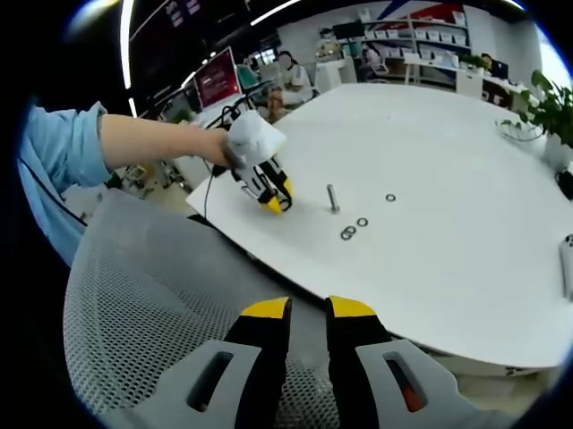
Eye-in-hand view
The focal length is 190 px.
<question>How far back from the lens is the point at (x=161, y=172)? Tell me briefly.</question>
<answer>It's about 297.6 cm away.</answer>
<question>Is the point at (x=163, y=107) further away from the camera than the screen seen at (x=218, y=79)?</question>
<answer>yes</answer>
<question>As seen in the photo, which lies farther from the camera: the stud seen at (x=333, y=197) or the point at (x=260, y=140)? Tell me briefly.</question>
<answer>The stud seen at (x=333, y=197) is the farther one.</answer>
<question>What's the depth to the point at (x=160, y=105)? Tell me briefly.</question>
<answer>Roughly 343.7 cm from the viewpoint.</answer>
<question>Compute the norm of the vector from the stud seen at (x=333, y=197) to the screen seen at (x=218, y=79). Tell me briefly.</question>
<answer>Approximately 80.9 cm.</answer>
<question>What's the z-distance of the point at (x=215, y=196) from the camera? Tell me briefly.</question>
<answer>52.1 cm or so.</answer>
